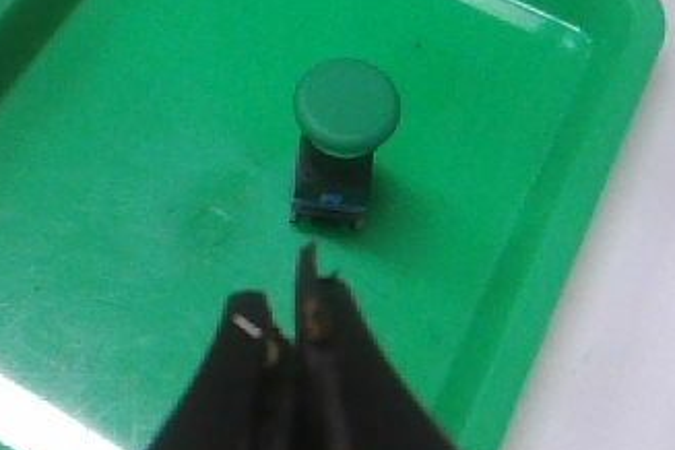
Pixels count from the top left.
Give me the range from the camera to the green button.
35.5 cm
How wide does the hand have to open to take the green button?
3.6 cm
